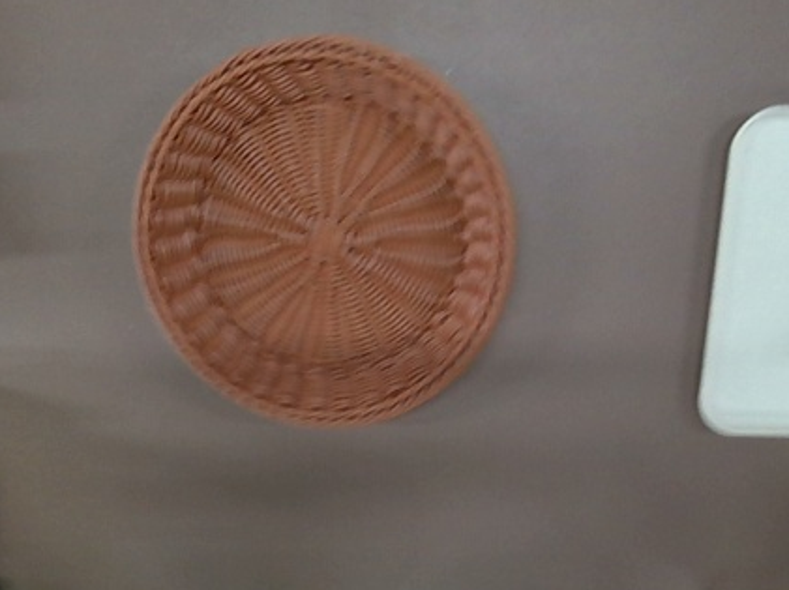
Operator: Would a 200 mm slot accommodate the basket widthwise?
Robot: no
